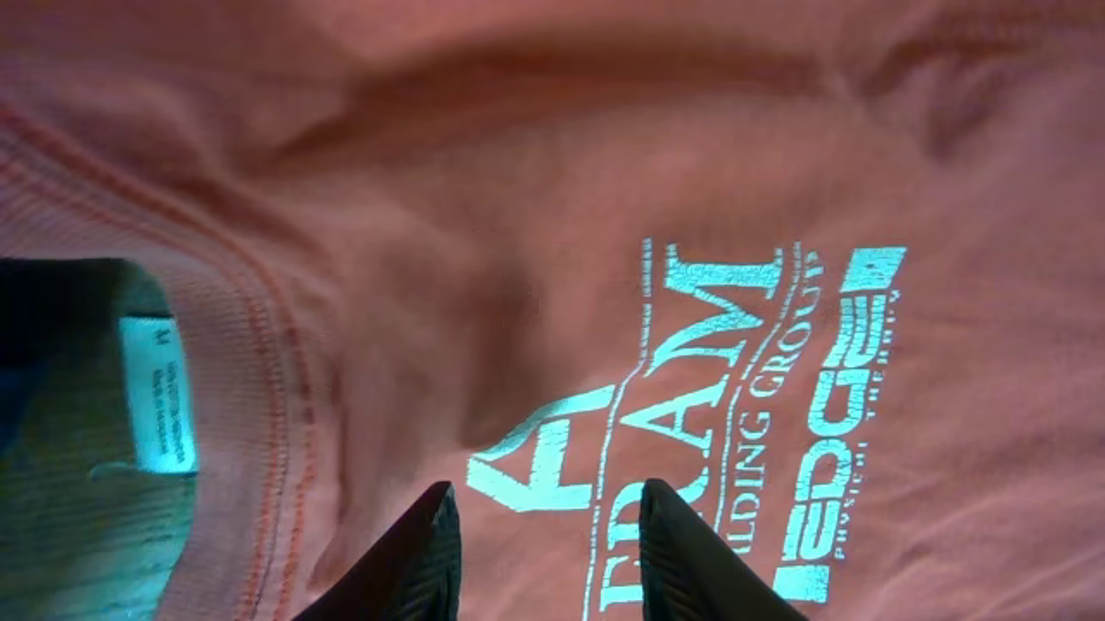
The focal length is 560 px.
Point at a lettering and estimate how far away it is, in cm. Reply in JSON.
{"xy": [726, 380], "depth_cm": 12.7}
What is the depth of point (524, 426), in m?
0.123
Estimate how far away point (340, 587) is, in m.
0.062
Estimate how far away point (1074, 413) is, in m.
0.145
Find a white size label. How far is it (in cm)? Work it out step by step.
Location: (156, 397)
Endpoints: (126, 398), (190, 391)
Apparent span = √((190 - 126)² + (398 - 391)²) = 64 px
Actual span ≈ 1.3 cm
Distance from the camera = focal length × actual span / apparent span = 560 × 1.3 / 64 = 11.4 cm
